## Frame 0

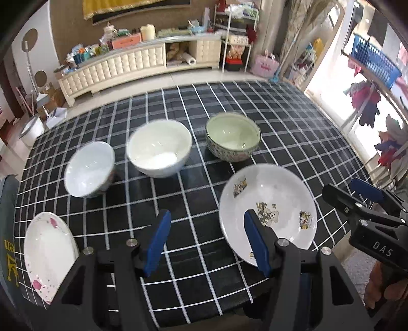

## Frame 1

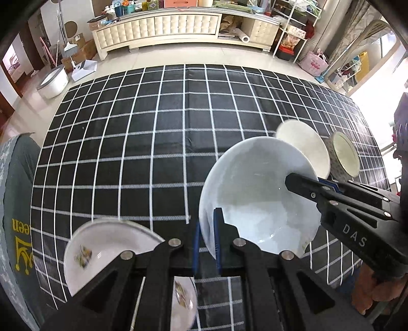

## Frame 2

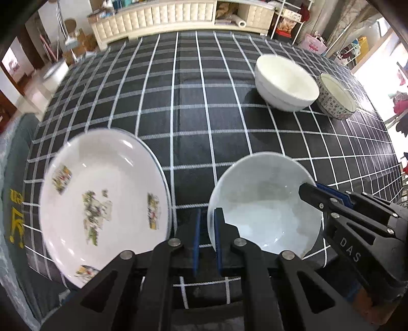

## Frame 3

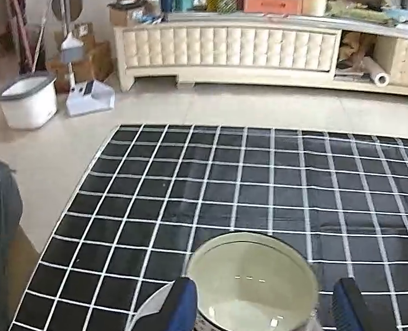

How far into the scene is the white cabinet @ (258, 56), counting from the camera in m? Approximately 1.654 metres.
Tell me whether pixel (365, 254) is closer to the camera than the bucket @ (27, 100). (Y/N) Y.
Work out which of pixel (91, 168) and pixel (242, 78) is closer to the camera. Pixel (91, 168).
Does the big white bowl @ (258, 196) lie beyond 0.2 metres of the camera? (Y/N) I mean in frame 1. N.
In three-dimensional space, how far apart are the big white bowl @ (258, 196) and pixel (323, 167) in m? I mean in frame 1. Approximately 0.149 metres.
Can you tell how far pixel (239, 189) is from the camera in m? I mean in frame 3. Approximately 0.503 metres.
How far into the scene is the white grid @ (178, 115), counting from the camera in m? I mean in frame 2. Approximately 0.209 metres.
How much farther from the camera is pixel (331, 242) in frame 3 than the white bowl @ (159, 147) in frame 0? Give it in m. 0.121 metres.
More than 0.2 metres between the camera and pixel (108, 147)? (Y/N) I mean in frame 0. Y.
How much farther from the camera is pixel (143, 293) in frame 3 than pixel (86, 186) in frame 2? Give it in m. 0.224 metres.
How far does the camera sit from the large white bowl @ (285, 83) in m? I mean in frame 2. Approximately 0.224 metres.
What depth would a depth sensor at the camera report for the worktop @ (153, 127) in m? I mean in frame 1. Approximately 0.250 metres.
